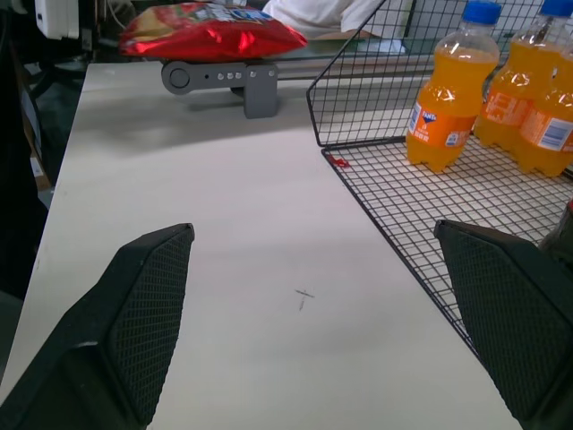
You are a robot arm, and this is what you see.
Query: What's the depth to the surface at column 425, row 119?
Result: 357 millimeters
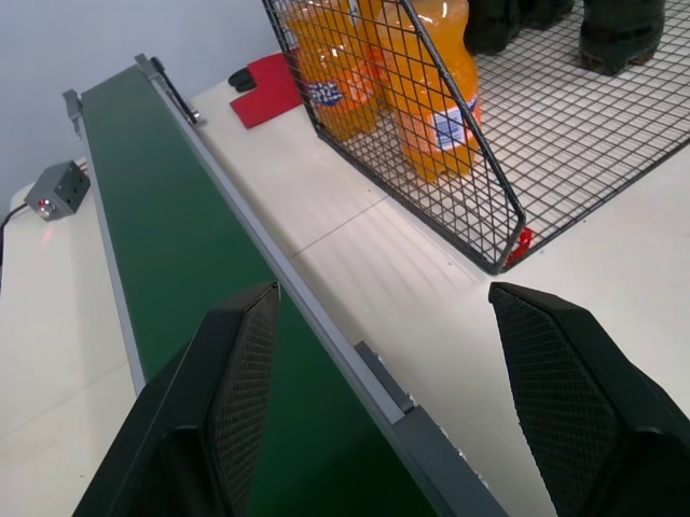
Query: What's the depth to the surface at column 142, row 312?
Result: 225 millimeters
